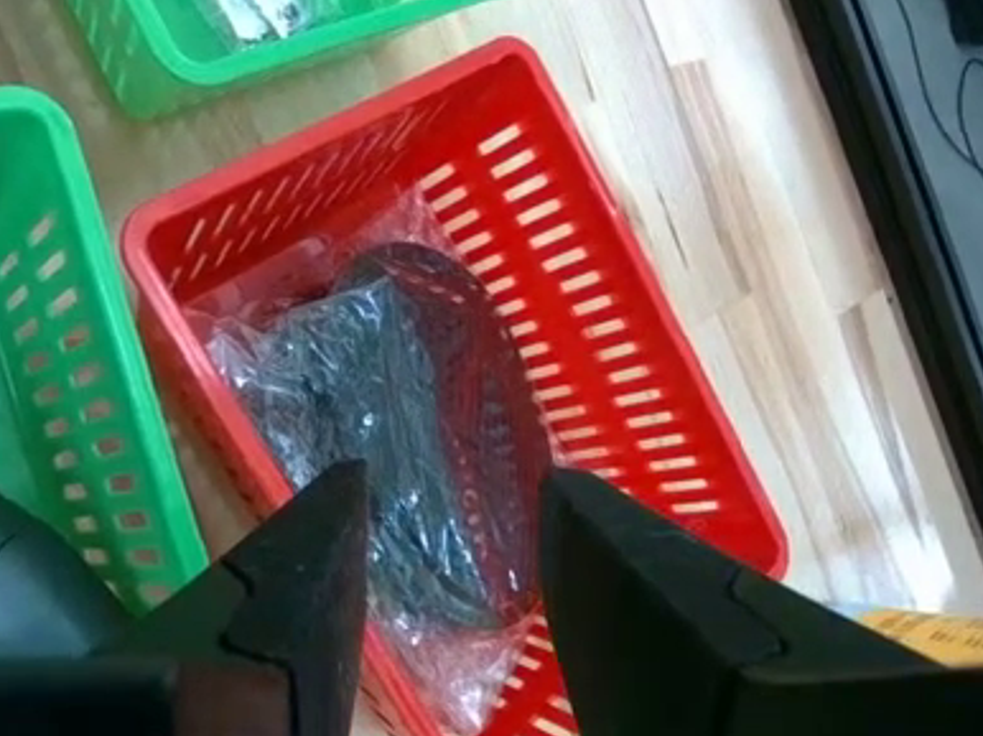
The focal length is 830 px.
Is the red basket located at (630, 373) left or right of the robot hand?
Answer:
Right
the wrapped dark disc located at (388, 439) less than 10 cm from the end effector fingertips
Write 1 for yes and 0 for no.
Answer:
1
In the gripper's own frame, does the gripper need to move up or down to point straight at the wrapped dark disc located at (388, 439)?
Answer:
Down
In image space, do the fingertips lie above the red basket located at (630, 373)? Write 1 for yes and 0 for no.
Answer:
0
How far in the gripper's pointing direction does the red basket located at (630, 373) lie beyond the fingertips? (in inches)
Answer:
~4.2 in
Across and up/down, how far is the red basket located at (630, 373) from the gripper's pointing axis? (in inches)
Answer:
Right 2.3 in, down 1.0 in
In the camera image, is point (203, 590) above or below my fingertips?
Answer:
Below
